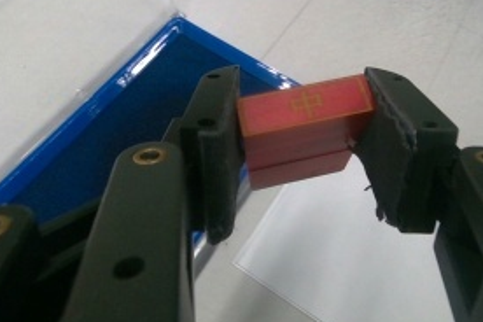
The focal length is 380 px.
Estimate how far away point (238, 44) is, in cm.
22.2
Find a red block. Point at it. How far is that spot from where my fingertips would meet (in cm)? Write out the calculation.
Where the fingertips would meet: at (291, 118), depth ~ 10.8 cm
Red block: at (303, 121), depth ~ 8.0 cm
Ahead = object depth - fingertip depth = 8.0 - 10.8 = -2.8 cm
Right of the fingertips ~ 0.1 cm
Down from the fingertips ~ 0.2 cm
Total distance = sqrt(ahead**2 + right**2 + down**2) = sqrt((-2.8)**2 + 0.1**2 + 0.2**2) = 2.8 cm
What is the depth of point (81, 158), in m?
0.167
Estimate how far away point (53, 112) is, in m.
0.191
